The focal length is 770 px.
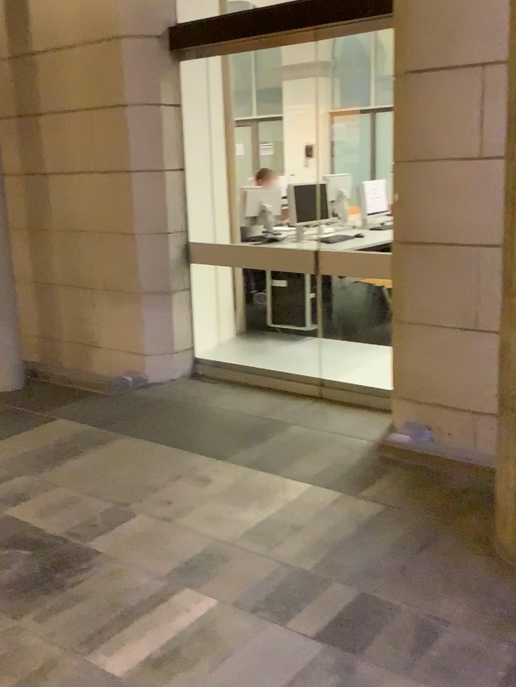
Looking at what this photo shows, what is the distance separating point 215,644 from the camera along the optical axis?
90.2 inches

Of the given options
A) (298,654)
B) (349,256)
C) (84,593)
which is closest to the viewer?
(298,654)

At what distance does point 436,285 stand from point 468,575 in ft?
4.84

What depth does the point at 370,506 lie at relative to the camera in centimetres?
314

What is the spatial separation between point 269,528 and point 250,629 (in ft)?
2.09

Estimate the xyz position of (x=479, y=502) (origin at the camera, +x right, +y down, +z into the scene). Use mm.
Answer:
(889, 639, 3148)

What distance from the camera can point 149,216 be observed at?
4772mm

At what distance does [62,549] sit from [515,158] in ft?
6.79

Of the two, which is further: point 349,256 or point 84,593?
point 349,256

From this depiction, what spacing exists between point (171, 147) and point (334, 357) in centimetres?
165

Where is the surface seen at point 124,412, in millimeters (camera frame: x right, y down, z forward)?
(-759, 390, 4381)

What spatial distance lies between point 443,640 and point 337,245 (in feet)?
8.05

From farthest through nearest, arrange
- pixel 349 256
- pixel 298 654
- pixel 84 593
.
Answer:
pixel 349 256 → pixel 84 593 → pixel 298 654

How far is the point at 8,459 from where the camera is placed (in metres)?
3.74

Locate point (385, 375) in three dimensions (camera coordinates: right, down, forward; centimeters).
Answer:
(74, 19, 451)

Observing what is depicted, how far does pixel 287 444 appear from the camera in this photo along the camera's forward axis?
381 cm

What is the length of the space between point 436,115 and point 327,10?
3.30 ft

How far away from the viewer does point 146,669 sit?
219cm

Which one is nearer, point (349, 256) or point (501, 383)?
point (501, 383)

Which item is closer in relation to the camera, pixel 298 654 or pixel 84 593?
pixel 298 654

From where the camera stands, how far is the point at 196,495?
10.7 ft

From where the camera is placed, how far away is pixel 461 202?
137 inches

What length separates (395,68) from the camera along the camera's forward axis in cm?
354
